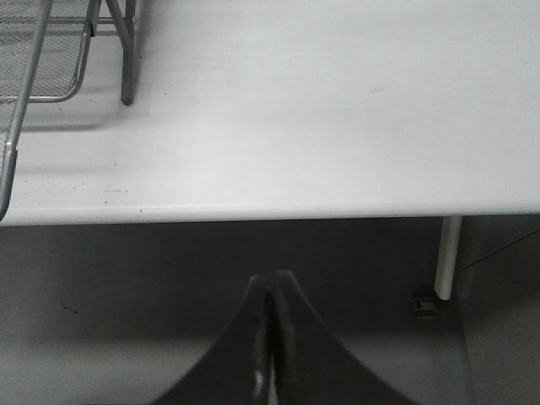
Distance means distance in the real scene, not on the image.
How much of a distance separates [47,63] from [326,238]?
0.769 m

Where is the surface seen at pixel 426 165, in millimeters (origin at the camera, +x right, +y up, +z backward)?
(144, 25, -379)

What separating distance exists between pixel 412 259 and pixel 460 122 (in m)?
0.710

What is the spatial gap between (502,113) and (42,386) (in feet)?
3.522

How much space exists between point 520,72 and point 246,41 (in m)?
0.277

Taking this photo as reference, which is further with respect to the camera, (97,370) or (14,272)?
(14,272)

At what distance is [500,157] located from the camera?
382 mm

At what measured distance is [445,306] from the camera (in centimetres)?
100.2

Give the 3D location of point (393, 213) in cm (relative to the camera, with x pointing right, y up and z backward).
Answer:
(11.1, -1.9, -36.8)

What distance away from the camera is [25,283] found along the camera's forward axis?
1.052 m

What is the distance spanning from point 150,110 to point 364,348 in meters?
0.803

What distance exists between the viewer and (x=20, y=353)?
999mm

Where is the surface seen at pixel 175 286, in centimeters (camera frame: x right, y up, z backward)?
(-22.8, -23.3, -103.8)

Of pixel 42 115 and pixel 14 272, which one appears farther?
pixel 14 272

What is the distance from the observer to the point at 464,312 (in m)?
0.924

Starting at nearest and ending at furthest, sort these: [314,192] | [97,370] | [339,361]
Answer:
[339,361], [314,192], [97,370]

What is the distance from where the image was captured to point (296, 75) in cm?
41.9

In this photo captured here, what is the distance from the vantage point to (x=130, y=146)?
0.389 meters

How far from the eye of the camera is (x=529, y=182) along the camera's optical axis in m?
0.372

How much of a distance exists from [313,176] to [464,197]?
5.23 inches

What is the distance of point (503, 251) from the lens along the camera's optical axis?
71.5 cm

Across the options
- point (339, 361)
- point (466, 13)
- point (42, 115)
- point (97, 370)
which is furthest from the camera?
point (97, 370)
